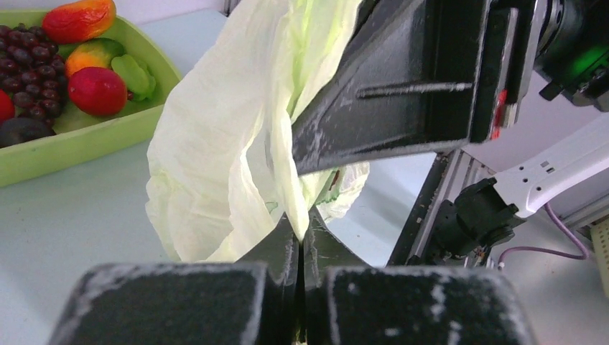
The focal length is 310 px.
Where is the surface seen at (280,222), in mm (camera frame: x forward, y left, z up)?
(118, 10, -19)

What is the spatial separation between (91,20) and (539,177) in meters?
0.709

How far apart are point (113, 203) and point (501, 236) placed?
0.543 meters

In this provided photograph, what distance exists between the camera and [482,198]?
17.71 inches

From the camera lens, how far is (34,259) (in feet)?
1.119

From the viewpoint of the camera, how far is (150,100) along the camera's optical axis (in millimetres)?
527

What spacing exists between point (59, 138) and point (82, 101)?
109 millimetres

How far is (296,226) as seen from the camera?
0.333 ft

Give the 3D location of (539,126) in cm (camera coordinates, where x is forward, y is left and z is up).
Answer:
(65.4, -49.8, 10.0)

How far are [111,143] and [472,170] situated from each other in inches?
28.79

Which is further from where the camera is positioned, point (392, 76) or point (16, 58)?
point (16, 58)

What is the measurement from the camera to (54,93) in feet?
1.461

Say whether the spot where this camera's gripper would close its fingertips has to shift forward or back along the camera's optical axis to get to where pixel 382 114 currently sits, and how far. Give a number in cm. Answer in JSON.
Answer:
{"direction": "back", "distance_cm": 3.4}

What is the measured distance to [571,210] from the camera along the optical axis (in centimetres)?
69.3

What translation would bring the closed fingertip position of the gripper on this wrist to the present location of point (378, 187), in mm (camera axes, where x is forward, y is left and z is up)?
(444, -138, -8)

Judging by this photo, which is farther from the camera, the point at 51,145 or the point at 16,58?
the point at 16,58

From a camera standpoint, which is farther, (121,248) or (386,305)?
(121,248)

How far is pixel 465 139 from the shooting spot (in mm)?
125

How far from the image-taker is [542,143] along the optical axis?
0.668 metres

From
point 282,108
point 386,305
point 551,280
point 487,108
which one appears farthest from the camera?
point 551,280

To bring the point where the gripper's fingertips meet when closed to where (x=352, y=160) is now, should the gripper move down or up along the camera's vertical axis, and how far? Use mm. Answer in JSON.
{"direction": "up", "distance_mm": 23}

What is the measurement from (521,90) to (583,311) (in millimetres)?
670

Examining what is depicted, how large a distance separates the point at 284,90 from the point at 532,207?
1.476ft

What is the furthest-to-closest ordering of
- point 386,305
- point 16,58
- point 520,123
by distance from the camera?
point 520,123 > point 16,58 > point 386,305

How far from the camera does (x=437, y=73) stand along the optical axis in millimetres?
126

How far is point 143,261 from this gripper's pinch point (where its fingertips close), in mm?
314

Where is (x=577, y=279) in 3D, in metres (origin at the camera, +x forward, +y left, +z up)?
(0.610, -0.539, -0.213)
